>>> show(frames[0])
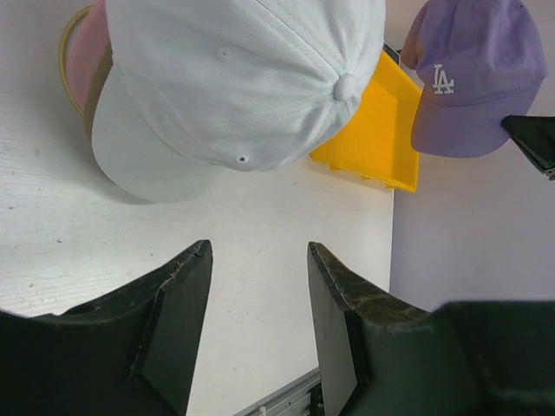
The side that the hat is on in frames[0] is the left.
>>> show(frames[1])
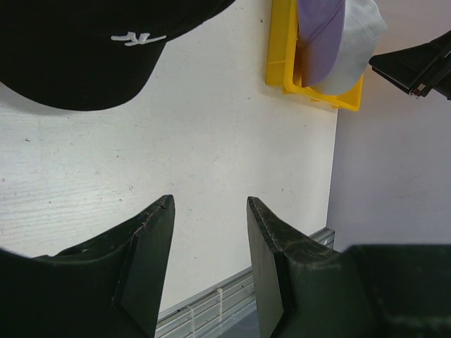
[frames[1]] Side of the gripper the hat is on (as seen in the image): left
